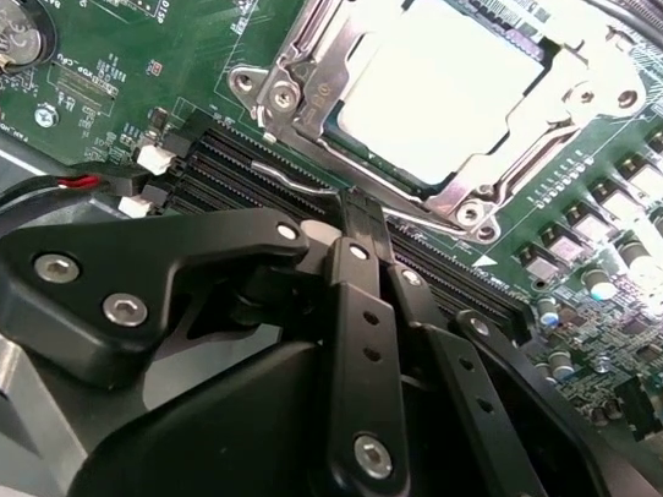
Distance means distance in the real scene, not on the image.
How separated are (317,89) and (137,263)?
79 mm

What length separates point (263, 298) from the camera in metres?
0.110

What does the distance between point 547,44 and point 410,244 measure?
7.3 centimetres

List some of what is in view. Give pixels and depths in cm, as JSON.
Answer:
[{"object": "lowered cpu cover", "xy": [318, 28], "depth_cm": 12.9}]

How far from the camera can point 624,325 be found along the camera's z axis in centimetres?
18.8

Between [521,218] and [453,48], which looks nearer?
[453,48]

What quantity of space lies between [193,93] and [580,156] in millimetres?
120

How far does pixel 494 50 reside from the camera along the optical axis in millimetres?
127

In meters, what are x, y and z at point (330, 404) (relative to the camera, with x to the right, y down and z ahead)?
(0.000, 0.023, 0.070)

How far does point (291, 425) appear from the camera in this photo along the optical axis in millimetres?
71

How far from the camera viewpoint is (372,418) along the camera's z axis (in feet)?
0.232

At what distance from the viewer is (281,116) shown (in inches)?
5.71

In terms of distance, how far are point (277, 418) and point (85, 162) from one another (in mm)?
122

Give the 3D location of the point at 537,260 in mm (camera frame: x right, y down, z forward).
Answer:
(69, 4, 165)

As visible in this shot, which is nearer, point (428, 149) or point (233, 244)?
point (233, 244)

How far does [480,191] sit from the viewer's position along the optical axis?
153mm

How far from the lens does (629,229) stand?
163 millimetres
